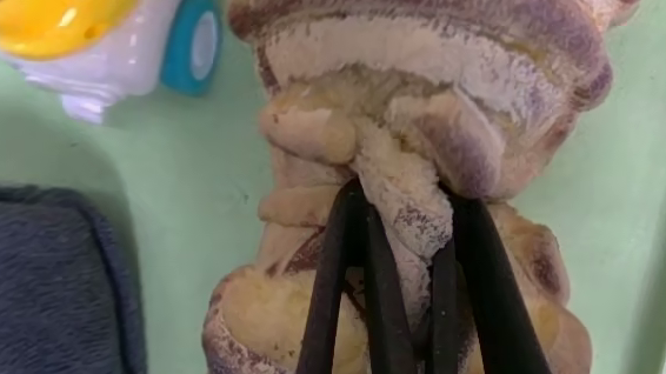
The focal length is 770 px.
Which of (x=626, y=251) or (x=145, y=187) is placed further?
(x=145, y=187)

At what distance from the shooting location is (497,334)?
0.346 ft

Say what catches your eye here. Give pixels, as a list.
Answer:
- swirled bread roll (444, 0)

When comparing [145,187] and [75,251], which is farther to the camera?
[145,187]

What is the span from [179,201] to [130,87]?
46 mm

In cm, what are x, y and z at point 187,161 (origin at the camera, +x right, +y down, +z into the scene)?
(-4.2, -0.7, 22.3)

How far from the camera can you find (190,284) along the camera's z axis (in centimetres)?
22.4

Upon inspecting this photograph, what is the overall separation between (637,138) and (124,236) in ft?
0.481

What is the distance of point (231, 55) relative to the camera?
219 mm

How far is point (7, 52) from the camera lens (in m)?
0.169

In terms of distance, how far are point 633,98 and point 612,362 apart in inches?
2.77

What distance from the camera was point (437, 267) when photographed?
11.5cm

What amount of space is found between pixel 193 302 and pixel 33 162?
0.066 meters

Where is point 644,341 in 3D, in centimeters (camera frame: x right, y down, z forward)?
(8.3, 4.1, 20.2)

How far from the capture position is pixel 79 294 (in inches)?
7.42

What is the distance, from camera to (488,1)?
0.412 ft

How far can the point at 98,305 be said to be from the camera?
19.5 centimetres
